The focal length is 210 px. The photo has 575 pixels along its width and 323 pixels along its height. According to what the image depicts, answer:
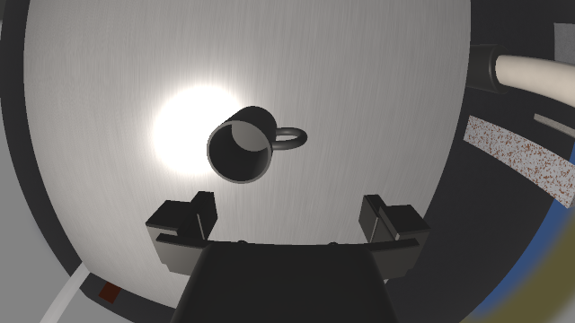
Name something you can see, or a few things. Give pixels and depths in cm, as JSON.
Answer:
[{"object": "mug", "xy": [247, 145], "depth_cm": 28.7}]

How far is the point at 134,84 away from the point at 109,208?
299 mm

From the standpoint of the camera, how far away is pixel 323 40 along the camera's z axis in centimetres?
23.4

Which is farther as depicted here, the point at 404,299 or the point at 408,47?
the point at 404,299

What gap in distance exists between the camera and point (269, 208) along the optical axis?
0.333 metres

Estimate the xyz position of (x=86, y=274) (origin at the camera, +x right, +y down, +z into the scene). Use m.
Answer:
(-1.253, 0.709, 0.755)

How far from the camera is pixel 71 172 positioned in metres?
0.321

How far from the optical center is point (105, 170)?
314 millimetres

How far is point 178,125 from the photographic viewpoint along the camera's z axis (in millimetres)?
280

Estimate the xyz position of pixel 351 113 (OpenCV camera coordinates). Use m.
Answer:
(0.086, -0.064, 0.271)

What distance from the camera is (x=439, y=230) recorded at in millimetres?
1422

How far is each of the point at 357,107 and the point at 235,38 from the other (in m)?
0.183

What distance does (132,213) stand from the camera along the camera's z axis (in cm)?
35.3

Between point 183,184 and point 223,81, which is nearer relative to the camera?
point 223,81

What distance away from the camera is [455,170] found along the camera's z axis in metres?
1.200

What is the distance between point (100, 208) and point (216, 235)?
1.036 ft

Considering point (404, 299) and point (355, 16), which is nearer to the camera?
point (355, 16)

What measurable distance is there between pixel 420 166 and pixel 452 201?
4.971ft
